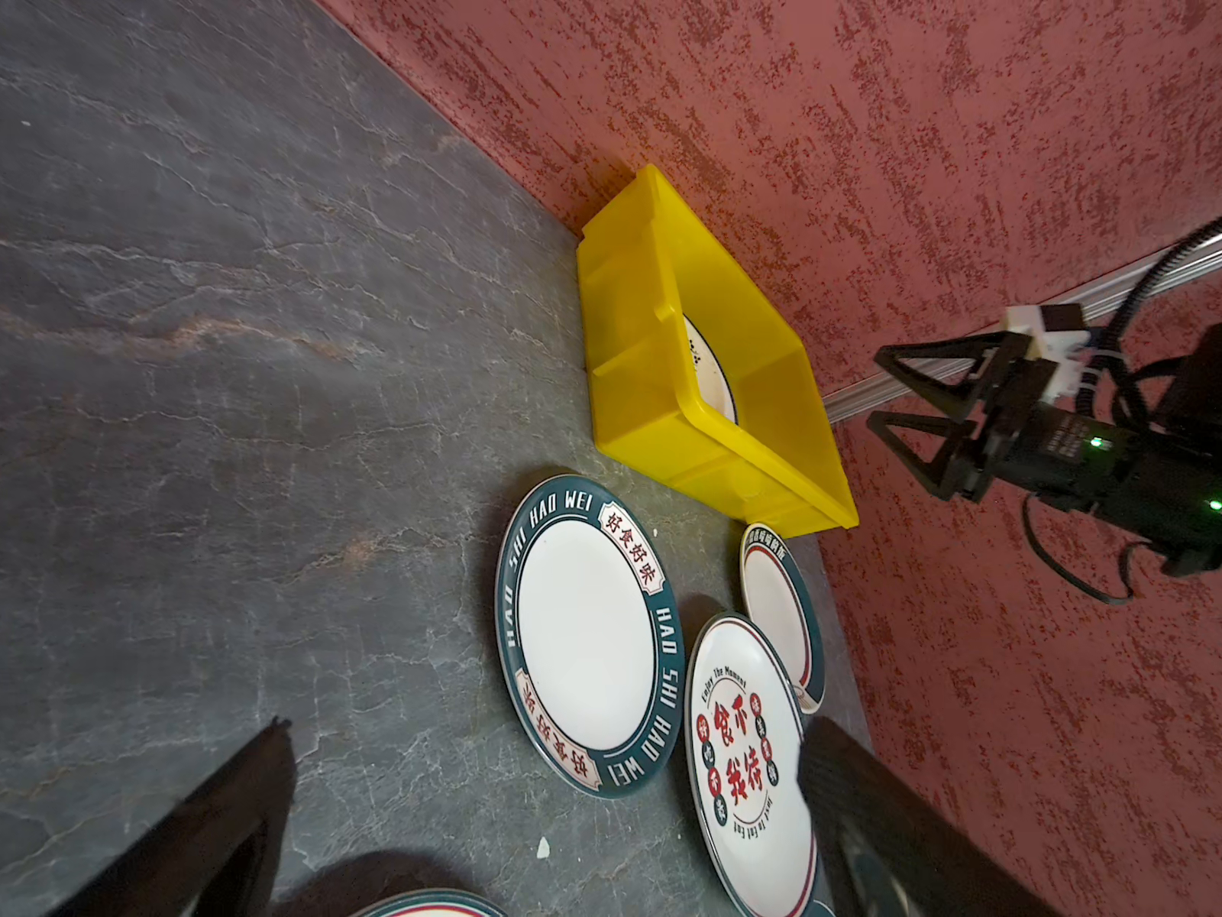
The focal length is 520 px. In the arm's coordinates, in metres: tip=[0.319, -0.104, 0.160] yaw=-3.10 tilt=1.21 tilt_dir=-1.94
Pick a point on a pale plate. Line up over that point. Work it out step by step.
Pale plate: pixel (590, 644)
Where the gripper would land: (245, 774)
Offset right in the image ~ 0.185 m
Offset up in the image ~ 0.071 m
Image right, in the arm's axes = (cos(yaw), sin(yaw)) = (cos(-3.10), sin(-3.10)) = (-0.999, -0.042)
Image up, in the arm's axes = (-sin(yaw), cos(yaw)) = (0.042, -0.999)
Move = offset right * image right + offset up * image up = 0.185 * (-0.999, -0.042) + 0.071 * (0.042, -0.999) = (-0.182, -0.079) m
Target = tip + move = (0.319, -0.104) + (-0.182, -0.079) = (0.137, -0.183) m
Length of the move = sqrt((-0.182)**2 + (-0.079)**2) = 0.198 m
Already lined up (within 0.02 m)? 0.198 >= 0.02, so no
